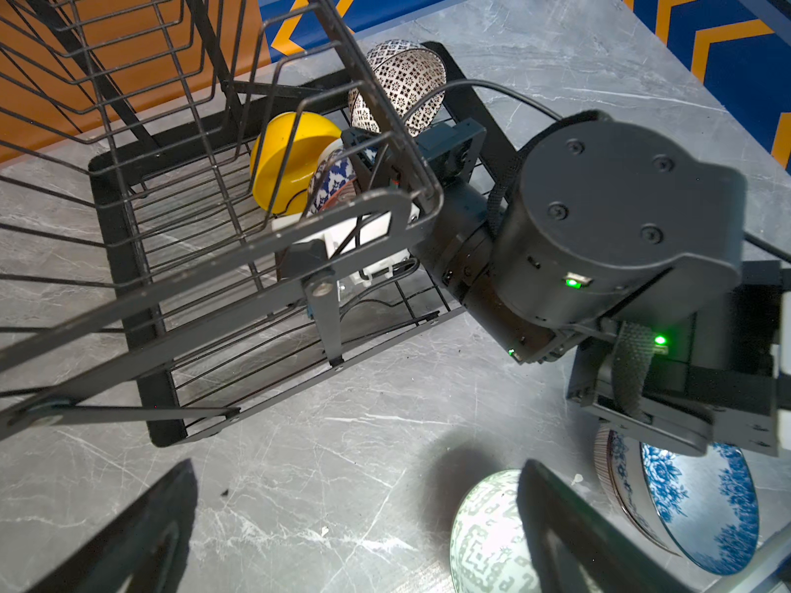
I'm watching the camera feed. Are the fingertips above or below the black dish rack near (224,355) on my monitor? Below
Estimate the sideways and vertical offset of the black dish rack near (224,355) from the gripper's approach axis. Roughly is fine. Left 14 cm; down 12 cm
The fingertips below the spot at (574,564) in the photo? No
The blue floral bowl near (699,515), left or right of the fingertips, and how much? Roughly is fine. Right 29 cm
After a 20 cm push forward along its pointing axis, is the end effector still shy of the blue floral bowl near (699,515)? No
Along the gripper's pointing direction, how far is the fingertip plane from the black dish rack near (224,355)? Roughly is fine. 22 cm
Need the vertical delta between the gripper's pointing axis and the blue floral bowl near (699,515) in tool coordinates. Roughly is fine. Down 20 cm
